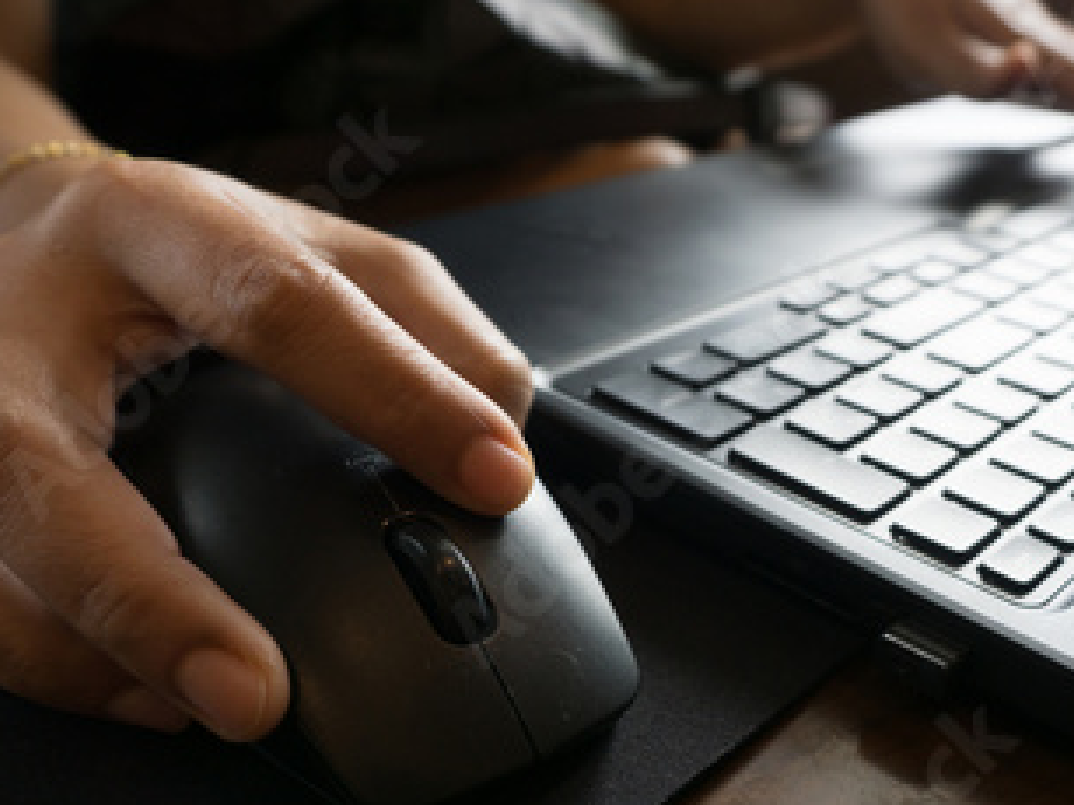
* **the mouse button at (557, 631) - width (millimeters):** 23
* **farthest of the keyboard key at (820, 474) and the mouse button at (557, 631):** keyboard key
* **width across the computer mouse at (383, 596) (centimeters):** 6.7
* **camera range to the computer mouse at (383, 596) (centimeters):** 23.0
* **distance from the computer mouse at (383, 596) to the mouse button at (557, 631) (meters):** 0.031
